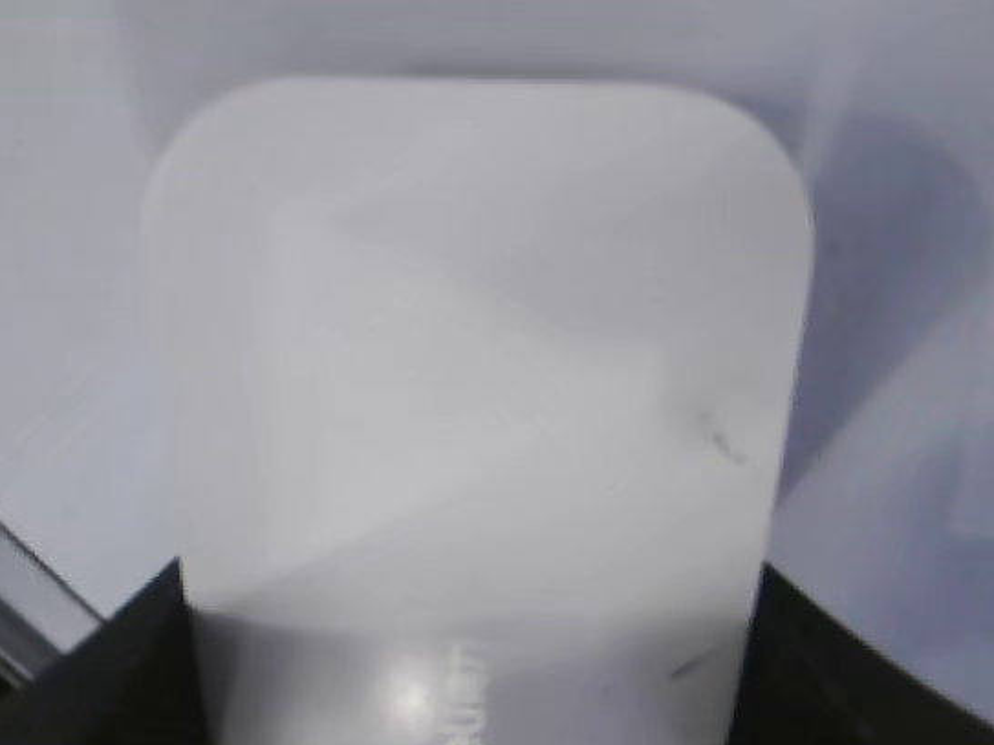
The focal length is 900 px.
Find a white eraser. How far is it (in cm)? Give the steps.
Position in the image: (476, 458)
Endpoints: (174, 478), (777, 478)
Size in the image = 777 - 174 = 603 px
Real size ~ 6.0 cm
Depth = focal length * real size / size in the image = 900 * 6.0 / 603 = 9.0 cm
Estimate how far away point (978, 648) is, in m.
0.14
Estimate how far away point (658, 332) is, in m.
0.09
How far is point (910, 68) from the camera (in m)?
0.10
